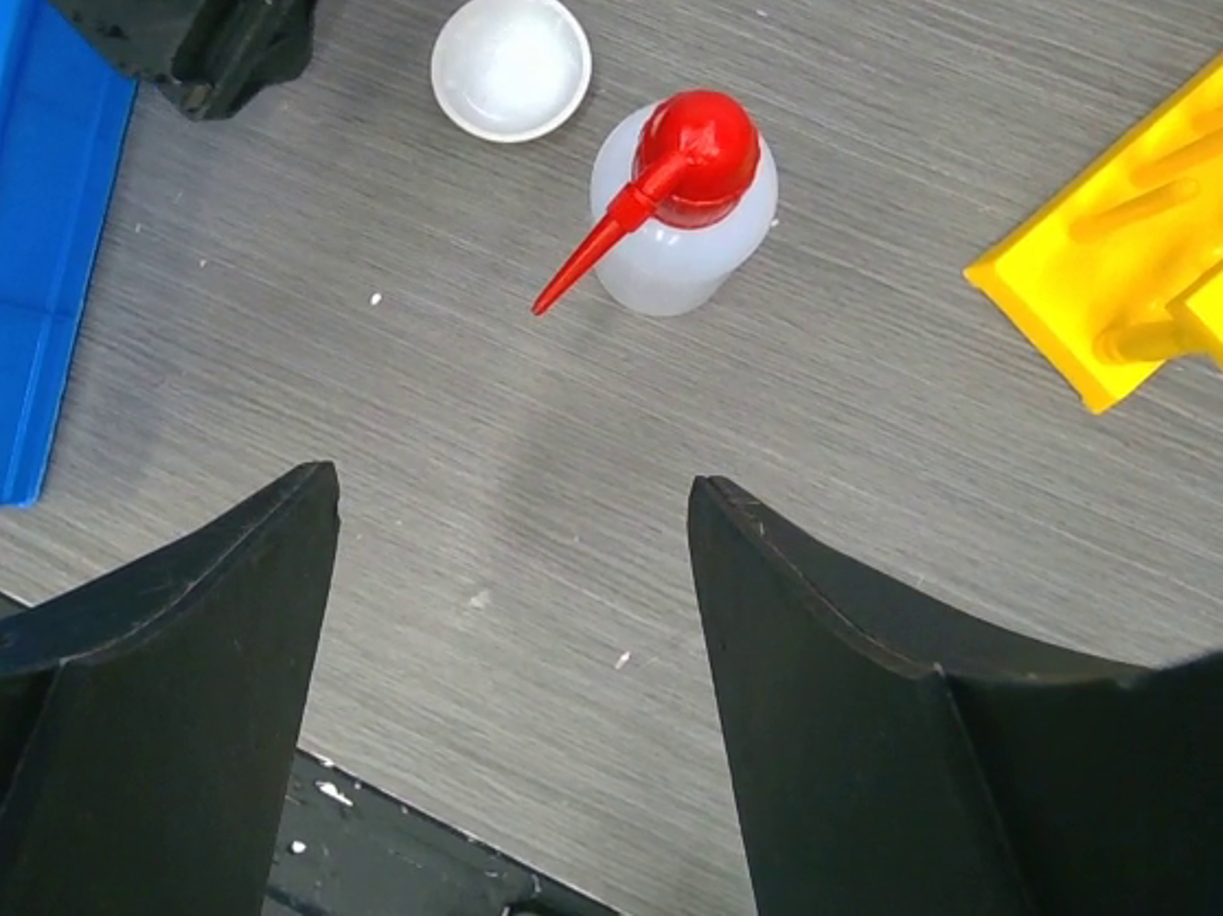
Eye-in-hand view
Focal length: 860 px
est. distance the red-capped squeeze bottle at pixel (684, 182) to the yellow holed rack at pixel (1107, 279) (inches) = 9
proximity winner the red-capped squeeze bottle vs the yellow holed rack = red-capped squeeze bottle
